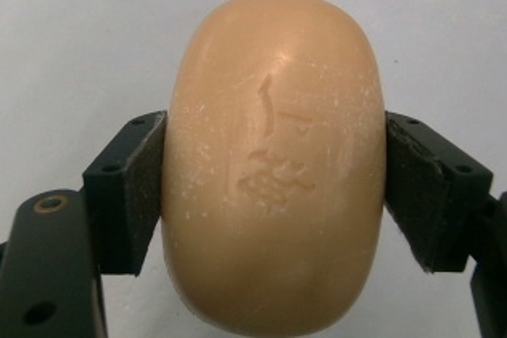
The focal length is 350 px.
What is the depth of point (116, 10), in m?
0.176
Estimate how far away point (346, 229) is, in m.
0.083
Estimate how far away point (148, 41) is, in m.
0.174
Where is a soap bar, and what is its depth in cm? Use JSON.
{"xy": [274, 164], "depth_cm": 7.9}
